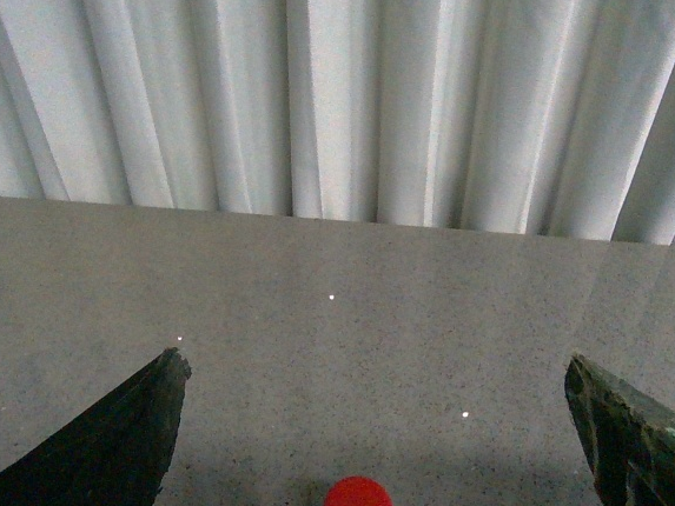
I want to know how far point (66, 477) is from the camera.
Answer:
It's 6.2 cm away.
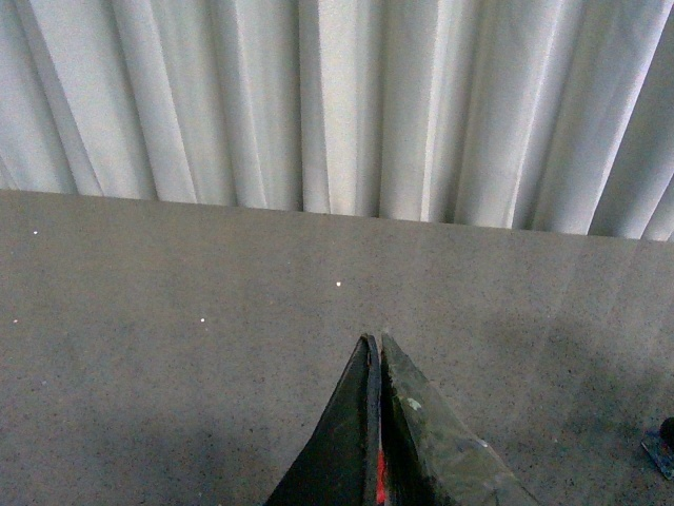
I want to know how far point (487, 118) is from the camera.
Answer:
It's 59.6 cm away.
